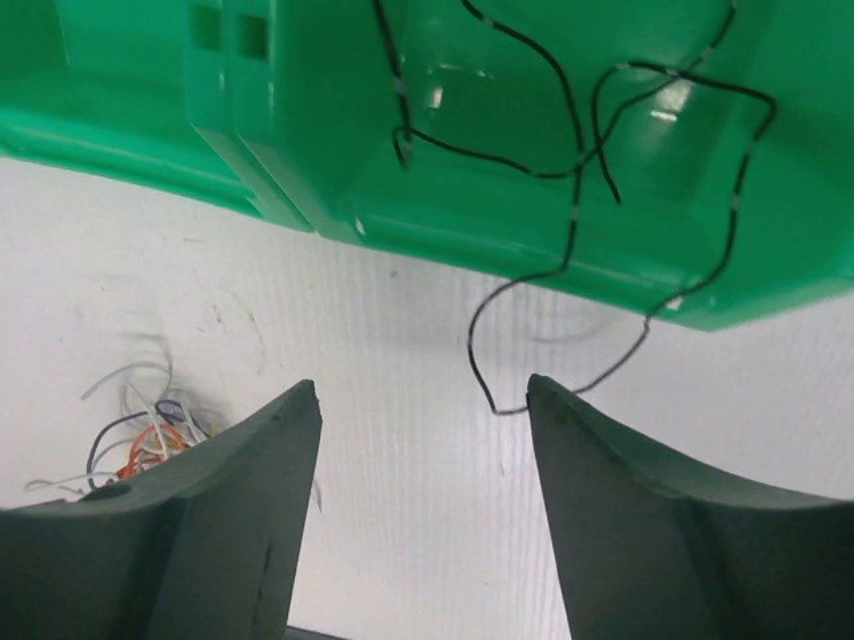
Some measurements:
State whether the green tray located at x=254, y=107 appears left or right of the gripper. left
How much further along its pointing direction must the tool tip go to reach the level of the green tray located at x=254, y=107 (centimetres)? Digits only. 1.2
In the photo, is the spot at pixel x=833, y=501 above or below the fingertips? below
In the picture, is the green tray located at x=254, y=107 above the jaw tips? yes
